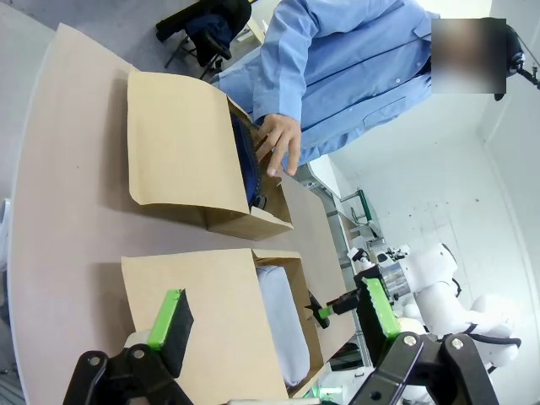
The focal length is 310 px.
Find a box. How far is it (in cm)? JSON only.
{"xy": [184, 164], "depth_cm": 39.5}
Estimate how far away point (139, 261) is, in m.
0.294
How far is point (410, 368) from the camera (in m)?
0.078
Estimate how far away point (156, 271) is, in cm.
30.4
